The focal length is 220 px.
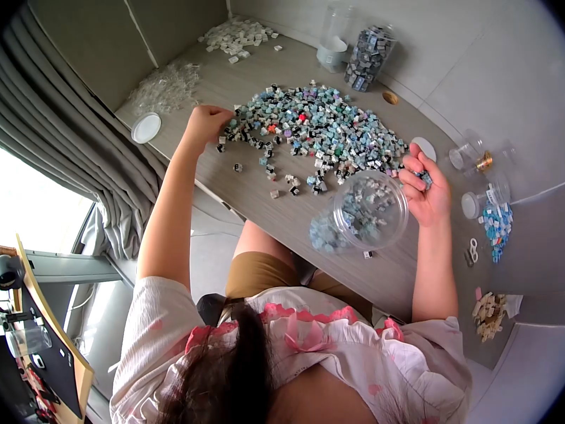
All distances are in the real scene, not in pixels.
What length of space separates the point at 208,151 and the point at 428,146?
1.688 ft

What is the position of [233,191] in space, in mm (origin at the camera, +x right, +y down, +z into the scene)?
(-92, -39, 405)

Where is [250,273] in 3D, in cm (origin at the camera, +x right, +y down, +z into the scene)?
(-8.0, 15.5, 53.2)

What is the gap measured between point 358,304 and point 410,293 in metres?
0.15

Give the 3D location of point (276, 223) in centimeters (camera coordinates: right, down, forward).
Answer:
(-1.1, 2.0, 39.6)

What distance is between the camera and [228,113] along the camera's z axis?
0.39 meters

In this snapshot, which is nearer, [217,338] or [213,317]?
[217,338]

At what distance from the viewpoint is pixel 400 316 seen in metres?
0.36

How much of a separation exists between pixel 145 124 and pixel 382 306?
666 millimetres

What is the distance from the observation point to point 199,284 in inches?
43.95

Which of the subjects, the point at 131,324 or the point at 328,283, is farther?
the point at 328,283

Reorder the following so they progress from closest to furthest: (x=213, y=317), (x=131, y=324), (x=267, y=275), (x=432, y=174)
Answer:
1. (x=131, y=324)
2. (x=432, y=174)
3. (x=213, y=317)
4. (x=267, y=275)

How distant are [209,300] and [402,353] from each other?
39.5 centimetres

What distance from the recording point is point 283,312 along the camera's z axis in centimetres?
27.4

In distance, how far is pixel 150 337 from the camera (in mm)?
186

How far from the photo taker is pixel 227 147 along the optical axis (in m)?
0.42

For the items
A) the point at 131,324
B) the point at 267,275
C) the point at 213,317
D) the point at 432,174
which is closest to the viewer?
the point at 131,324

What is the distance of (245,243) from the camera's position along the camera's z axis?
61.5cm

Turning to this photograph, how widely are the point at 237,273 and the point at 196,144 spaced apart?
34.4 centimetres

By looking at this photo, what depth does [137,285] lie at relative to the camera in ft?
0.84

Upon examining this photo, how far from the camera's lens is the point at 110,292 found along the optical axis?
113.1cm

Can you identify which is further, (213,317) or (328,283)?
(328,283)

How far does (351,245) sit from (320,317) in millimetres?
150
